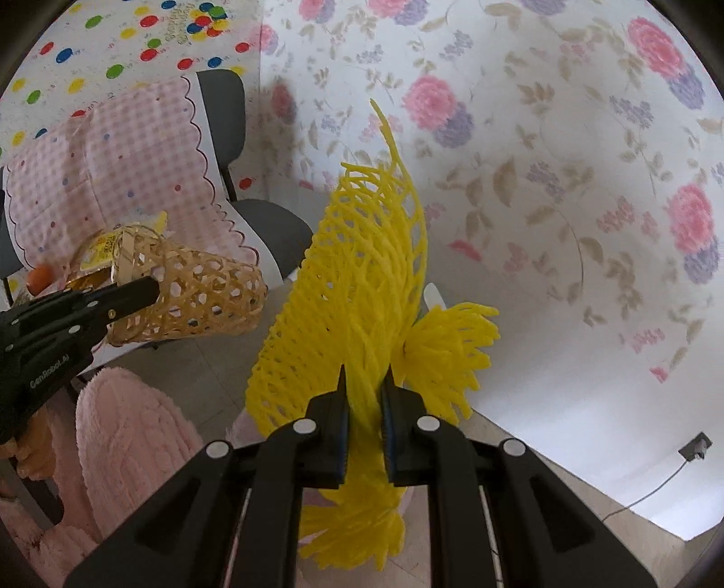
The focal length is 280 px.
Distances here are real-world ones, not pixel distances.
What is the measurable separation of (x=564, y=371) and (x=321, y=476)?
1.885ft

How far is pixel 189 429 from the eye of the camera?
0.273 m

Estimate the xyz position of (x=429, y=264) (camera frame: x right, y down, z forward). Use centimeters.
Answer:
(14.6, -8.7, 57.9)

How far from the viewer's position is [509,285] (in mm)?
466

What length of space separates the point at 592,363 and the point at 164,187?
0.953 metres

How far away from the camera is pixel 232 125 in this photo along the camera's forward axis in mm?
484

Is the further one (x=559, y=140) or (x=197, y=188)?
(x=197, y=188)

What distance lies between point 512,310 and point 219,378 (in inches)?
30.54

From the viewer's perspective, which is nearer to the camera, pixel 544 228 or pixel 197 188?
pixel 544 228

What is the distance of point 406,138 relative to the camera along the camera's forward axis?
46.6cm

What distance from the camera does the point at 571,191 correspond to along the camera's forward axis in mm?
307

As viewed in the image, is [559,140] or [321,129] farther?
[321,129]

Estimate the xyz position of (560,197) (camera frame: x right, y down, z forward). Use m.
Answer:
(0.307, -0.167, 0.326)

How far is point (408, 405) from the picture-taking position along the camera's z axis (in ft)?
0.262

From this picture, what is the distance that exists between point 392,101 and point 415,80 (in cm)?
7.1

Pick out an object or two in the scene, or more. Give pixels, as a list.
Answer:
- basket [194, 293]
- yellow foam fruit net [356, 289]
- cable [659, 487]

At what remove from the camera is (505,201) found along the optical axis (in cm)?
39.9

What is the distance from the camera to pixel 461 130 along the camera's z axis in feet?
1.262
